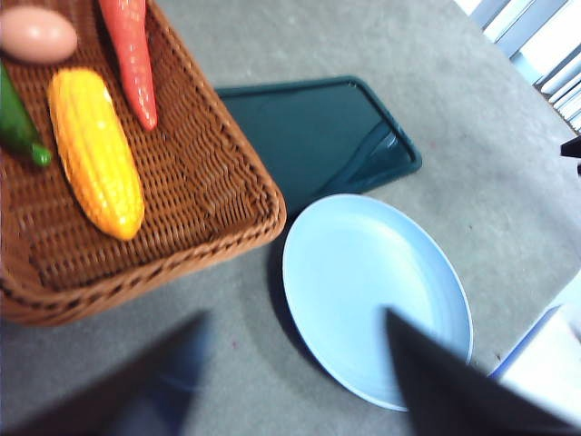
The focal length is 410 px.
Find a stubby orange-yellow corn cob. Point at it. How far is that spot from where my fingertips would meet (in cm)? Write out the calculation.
Where the fingertips would meet: at (300, 317), depth ≈ 12.3 cm
Stubby orange-yellow corn cob: at (95, 153), depth ≈ 28.0 cm
Forward = object depth - fingertip depth = 28.0 - 12.3 = 15.7 cm
Right of the fingertips ≈ -13.7 cm
Down from the fingertips ≈ -7.4 cm
Straight-line distance = √(forward² + right² + down²) = √(15.7² + (-13.7)² + (-7.4)²) = 22.1 cm
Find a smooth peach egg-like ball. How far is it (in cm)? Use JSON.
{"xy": [36, 34], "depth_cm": 32.5}
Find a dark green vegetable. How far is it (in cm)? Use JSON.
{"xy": [18, 123], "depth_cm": 28.8}
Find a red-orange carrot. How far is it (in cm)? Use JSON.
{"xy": [132, 56], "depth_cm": 35.1}
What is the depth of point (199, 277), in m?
0.329
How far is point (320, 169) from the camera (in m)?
0.455
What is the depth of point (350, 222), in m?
0.424
